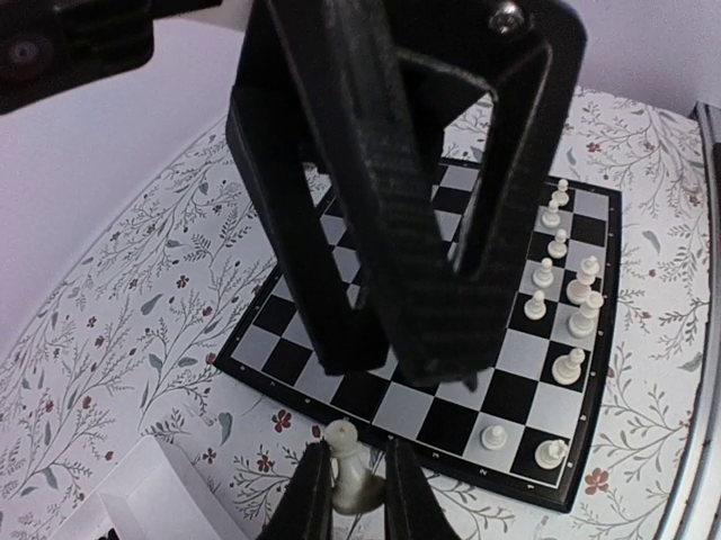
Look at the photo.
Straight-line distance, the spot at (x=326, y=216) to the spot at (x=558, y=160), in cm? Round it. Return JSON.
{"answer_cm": 25}
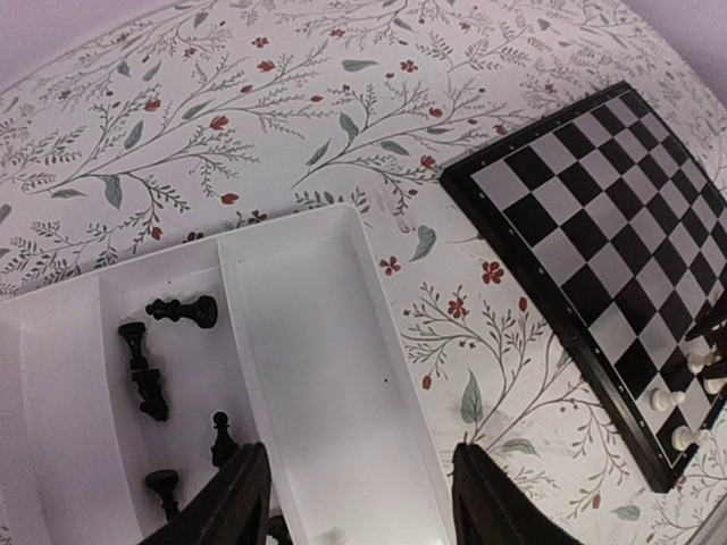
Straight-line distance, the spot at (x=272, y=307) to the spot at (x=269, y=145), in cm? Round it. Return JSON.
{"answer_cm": 12}
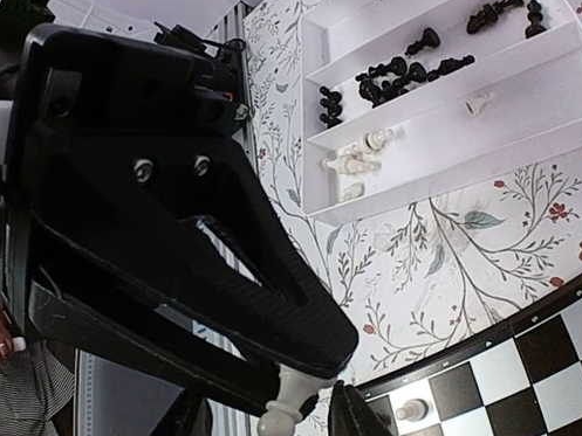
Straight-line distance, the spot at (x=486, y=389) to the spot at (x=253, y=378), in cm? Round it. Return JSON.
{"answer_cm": 19}
